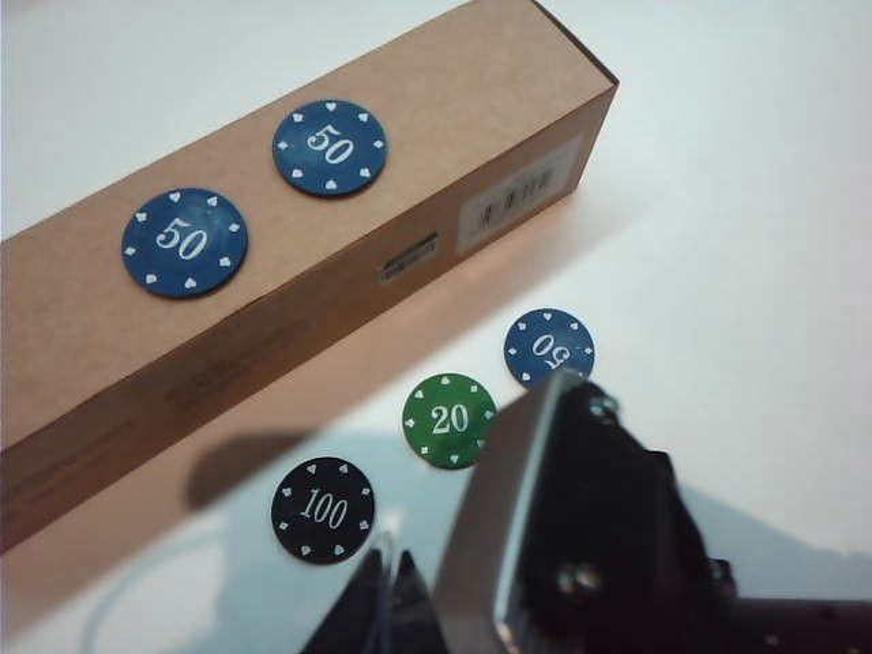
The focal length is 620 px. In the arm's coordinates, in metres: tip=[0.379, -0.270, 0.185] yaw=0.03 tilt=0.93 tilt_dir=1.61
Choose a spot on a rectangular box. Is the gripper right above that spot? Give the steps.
Rectangular box: pixel (273, 258)
Spot straight below the gripper: (422, 593)
Error right in the picture ≈ -0.049 m
Error up in the picture ≈ 0.099 m
Picture right, in the arm's axes = (cos(yaw), sin(yaw)) = (cos(0.03), sin(0.03)) = (1.000, 0.030)
Picture up, in the arm's axes = (-sin(yaw), cos(yaw)) = (-0.030, 1.000)
Move = error right · picture right + error up · picture up = -0.049 · (1.000, 0.030) + 0.099 · (-0.030, 1.000) = (-0.052, 0.098) m
Goal = tip + move = (0.379, -0.270) + (-0.052, 0.098) = (0.327, -0.172) m
Distance to move = √((-0.052)² + 0.098²) = 0.111 m
Lined up (within 0.02 m)? 0.111 ≥ 0.02, so no
